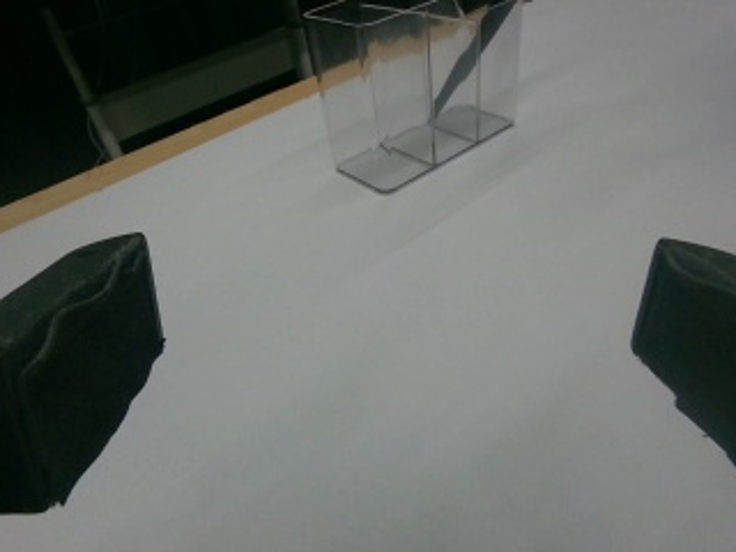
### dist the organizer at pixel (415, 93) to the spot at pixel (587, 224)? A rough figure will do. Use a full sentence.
The spot at pixel (587, 224) lies at a distance from the organizer at pixel (415, 93) of about 123 millimetres.

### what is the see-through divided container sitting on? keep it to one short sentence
it's sitting on a white surface.

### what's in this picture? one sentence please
a clear plastic container with dividers stands on a white surface, with two dark gripper fingers showing at the left and right edges.

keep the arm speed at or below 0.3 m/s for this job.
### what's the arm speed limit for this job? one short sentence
the arm speed limit is 0.3 m/s.

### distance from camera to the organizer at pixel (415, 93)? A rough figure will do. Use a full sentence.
The distance between the lens and the organizer at pixel (415, 93) is 293 millimetres.

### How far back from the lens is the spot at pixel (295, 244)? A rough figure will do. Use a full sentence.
From the lens, the spot at pixel (295, 244) is about 291 millimetres away.

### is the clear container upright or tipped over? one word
upright

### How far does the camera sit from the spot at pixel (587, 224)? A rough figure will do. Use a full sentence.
Relative to the camera, the spot at pixel (587, 224) sits at a depth of 268 millimetres.

